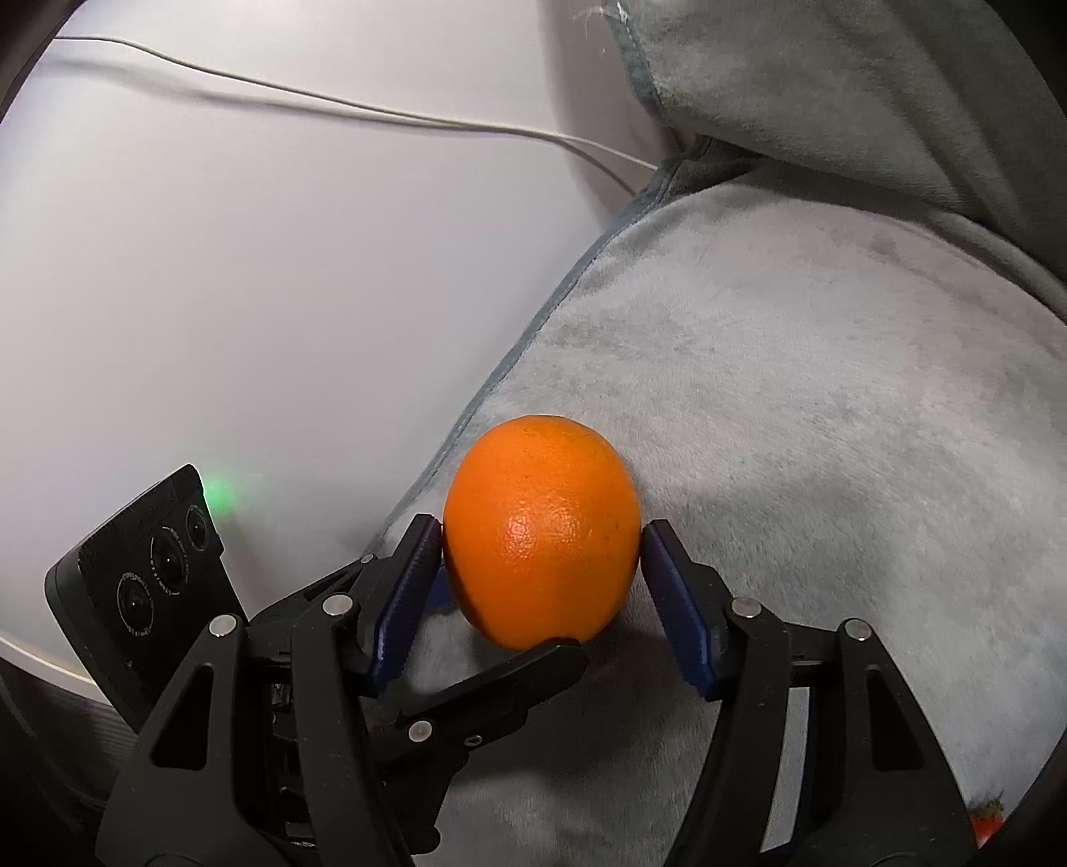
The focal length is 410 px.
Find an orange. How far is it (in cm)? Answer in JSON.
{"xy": [542, 513], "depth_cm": 10.1}
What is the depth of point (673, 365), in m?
0.166
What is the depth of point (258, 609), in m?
0.206
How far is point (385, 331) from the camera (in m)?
0.187
